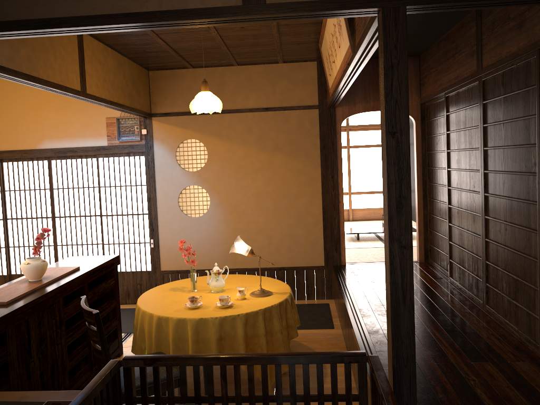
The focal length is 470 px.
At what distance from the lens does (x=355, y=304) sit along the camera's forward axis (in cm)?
438

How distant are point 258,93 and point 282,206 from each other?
1.47m

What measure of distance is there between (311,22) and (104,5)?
99.6 inches

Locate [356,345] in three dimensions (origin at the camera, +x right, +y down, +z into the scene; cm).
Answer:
(66, 120, 357)

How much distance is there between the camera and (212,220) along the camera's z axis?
6.06 meters

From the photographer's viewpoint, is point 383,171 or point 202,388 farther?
point 202,388

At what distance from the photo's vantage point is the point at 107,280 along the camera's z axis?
4273 millimetres

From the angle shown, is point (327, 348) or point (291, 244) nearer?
point (327, 348)

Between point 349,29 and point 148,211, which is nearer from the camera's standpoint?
point 349,29

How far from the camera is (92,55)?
4353mm

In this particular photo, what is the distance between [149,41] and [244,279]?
252 centimetres

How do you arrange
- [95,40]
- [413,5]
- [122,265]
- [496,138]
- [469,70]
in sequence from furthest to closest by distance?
[122,265] → [95,40] → [469,70] → [496,138] → [413,5]

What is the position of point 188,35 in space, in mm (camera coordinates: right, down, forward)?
(-778, -1470, 4466)

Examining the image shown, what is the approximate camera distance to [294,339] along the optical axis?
472 centimetres

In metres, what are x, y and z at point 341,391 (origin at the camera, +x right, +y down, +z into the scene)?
(0.56, 1.57, 3.64)

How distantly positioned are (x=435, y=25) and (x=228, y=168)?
2929mm

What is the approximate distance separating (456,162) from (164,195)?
3550mm

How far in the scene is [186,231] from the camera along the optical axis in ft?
20.0

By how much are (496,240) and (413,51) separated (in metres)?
2.67

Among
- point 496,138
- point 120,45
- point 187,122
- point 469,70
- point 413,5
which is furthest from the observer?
point 187,122

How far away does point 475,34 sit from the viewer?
3983 millimetres

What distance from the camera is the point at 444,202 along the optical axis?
5.21 m

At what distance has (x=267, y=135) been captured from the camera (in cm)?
595
